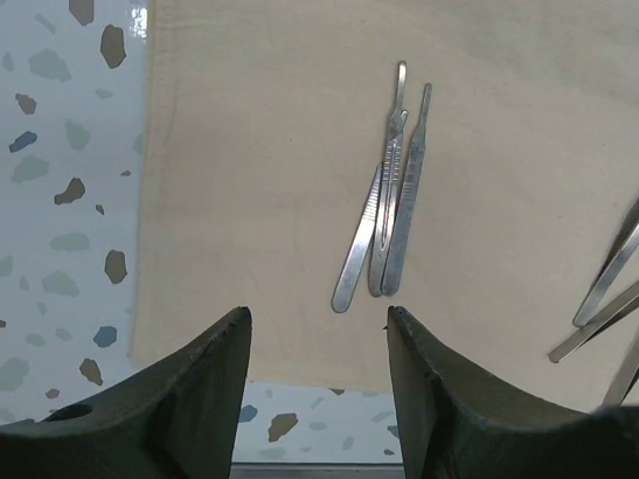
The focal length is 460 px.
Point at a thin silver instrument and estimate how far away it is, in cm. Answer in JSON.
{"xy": [393, 272], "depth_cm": 27.8}
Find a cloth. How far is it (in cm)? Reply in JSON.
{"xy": [567, 62], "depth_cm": 25.4}
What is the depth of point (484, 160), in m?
0.266
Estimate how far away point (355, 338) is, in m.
0.289
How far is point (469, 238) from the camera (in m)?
0.278
